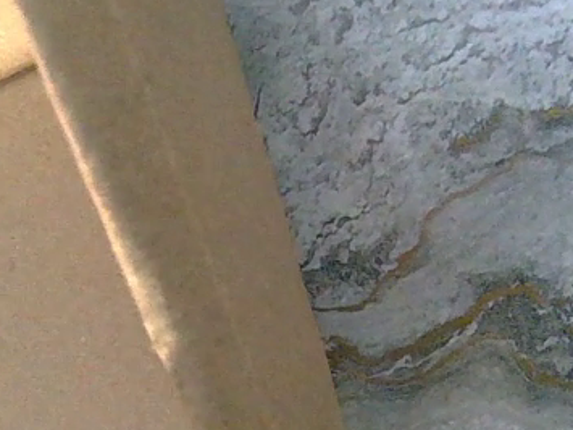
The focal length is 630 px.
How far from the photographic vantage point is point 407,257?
0.358 feet

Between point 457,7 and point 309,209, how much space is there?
4.2 centimetres

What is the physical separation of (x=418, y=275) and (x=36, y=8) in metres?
0.078

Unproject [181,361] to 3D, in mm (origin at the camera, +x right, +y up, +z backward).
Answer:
(-9, -12, -52)

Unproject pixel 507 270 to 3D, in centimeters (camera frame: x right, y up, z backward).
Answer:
(3.8, -0.9, -10.4)

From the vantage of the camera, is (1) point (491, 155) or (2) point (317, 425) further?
(1) point (491, 155)

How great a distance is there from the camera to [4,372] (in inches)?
5.05

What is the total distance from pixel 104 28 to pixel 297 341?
0.149 ft

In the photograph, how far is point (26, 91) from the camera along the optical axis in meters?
0.117

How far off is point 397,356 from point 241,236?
55 mm

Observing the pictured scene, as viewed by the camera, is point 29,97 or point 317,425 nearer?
point 317,425

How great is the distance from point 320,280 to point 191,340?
6.3 centimetres

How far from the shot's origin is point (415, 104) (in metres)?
0.106

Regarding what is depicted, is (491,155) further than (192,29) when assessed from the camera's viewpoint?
Yes

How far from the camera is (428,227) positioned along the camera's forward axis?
107 millimetres

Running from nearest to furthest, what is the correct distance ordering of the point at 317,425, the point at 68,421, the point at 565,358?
the point at 317,425
the point at 565,358
the point at 68,421

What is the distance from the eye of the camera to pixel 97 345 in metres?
0.121

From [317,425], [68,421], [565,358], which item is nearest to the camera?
[317,425]

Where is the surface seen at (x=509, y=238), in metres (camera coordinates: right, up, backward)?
(0.038, -0.004, -0.104)

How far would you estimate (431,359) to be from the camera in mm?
110

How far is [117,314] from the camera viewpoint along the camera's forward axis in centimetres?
11.9

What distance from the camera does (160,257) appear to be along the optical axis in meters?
0.052

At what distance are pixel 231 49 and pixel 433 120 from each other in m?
0.035
